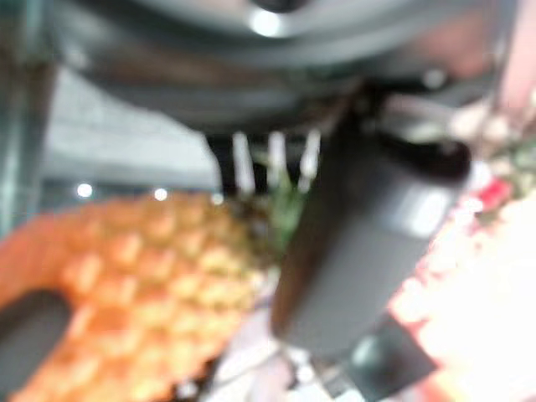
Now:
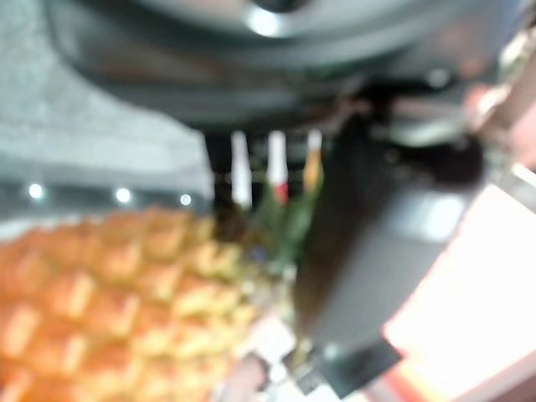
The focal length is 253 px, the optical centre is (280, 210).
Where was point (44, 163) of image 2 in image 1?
[93, 163]
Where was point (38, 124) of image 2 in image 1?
[88, 126]
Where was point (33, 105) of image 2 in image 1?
[84, 108]
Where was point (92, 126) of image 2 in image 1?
[136, 128]
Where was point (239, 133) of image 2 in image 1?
on the gripper
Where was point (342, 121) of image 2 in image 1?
on the gripper
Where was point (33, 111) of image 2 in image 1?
[84, 114]
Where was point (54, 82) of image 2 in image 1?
hidden
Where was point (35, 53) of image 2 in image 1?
hidden
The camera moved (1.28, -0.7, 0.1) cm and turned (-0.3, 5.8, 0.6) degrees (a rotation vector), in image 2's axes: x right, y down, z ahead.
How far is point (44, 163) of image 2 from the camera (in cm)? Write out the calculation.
Same point in image 1: (93, 163)
Lens distortion: small
Corrected for the turn = (93, 163) rotated by (0.3, -5.8, -0.6) degrees = (49, 160)
Disparity in x = 49 − 44 = 5 px, too small to triangulate
Estimated depth ≈ 50.3 cm
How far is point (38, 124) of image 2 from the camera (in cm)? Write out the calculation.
Same point in image 1: (88, 126)
Lens distortion: small
Corrected for the turn = (88, 126) rotated by (0.3, -5.8, -0.6) degrees = (43, 119)
Disparity in x = 43 − 38 = 5 px, too small to triangulate
Estimated depth ≈ 45.1 cm
